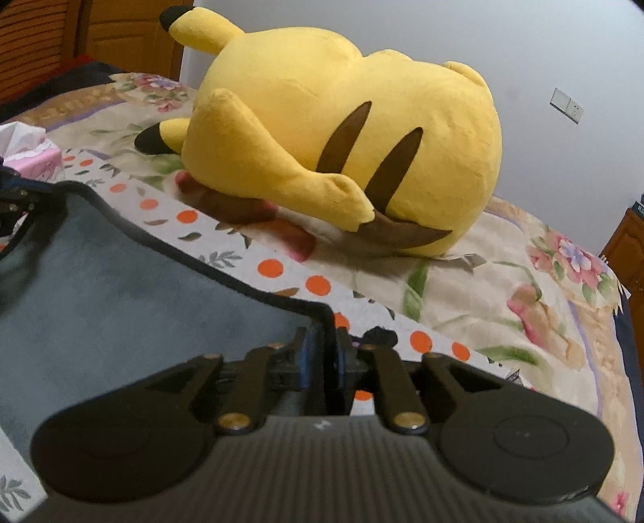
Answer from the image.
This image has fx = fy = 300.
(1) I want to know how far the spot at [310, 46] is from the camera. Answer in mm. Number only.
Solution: 264
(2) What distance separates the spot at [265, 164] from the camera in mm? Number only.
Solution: 235
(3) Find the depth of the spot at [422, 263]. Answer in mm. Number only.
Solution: 336
